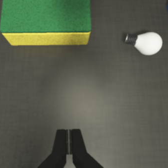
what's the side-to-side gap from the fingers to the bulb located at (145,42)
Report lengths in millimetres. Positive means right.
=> 97
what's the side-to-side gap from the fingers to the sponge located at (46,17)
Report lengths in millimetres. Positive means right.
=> -26
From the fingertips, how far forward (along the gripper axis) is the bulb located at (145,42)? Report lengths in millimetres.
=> 99
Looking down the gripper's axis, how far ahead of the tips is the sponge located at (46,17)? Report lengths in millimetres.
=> 101
